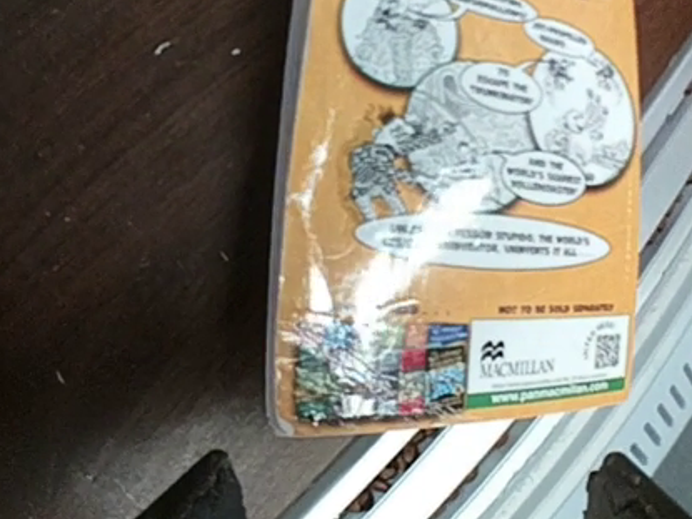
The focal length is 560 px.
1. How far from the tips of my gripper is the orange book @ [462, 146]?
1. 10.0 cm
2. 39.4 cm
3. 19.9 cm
1
